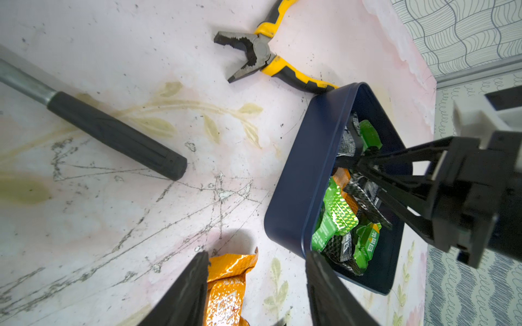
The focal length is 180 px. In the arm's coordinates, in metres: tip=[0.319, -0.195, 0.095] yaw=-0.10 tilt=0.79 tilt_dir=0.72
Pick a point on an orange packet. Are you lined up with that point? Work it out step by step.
Orange packet: pixel (229, 267)
Going straight down, the gripper lands at: (206, 226)
Error right in the image ≈ 0.013 m
Error up in the image ≈ -0.029 m
Image right, in the arm's axes = (cos(yaw), sin(yaw)) = (cos(-0.10), sin(-0.10)) = (0.995, -0.100)
Image up, in the arm's axes = (-sin(yaw), cos(yaw)) = (0.100, 0.995)
Move = error right * image right + error up * image up = 0.013 * (0.995, -0.100) + (-0.029) * (0.100, 0.995) = (0.010, -0.030) m
New position = tip + move = (0.319, -0.195) + (0.010, -0.030) = (0.329, -0.225) m
Distance to move = sqrt(0.010^2 + (-0.030)^2) = 0.032 m
Lined up (within 0.02 m)? 0.032 >= 0.02, so no
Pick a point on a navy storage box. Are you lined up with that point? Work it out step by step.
Navy storage box: pixel (294, 207)
Going straight down, the gripper lands at: (206, 226)
Error right in the image ≈ 0.070 m
Error up in the image ≈ 0.013 m
Image right, in the arm's axes = (cos(yaw), sin(yaw)) = (cos(-0.10), sin(-0.10)) = (0.995, -0.100)
Image up, in the arm's axes = (-sin(yaw), cos(yaw)) = (0.100, 0.995)
Move = error right * image right + error up * image up = 0.070 * (0.995, -0.100) + 0.013 * (0.100, 0.995) = (0.071, 0.006) m
New position = tip + move = (0.319, -0.195) + (0.071, 0.006) = (0.390, -0.189) m
Distance to move = sqrt(0.071^2 + 0.006^2) = 0.071 m
Lined up (within 0.02 m)? 0.071 >= 0.02, so no
